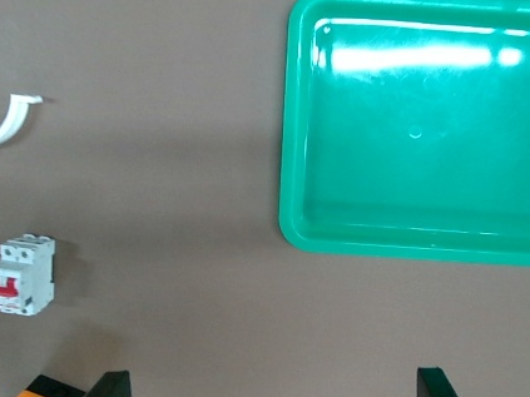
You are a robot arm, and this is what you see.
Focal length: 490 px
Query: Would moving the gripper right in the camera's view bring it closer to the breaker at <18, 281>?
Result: no
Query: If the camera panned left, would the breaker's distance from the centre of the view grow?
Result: no
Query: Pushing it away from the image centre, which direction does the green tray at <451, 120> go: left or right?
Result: right
